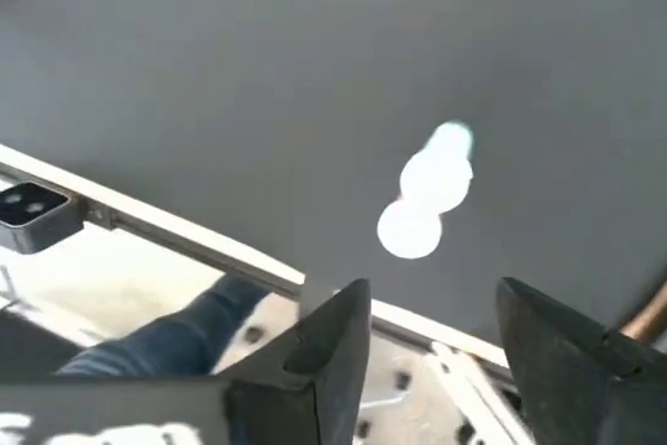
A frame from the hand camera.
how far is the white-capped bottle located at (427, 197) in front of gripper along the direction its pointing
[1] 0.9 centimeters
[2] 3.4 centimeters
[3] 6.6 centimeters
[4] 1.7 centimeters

3

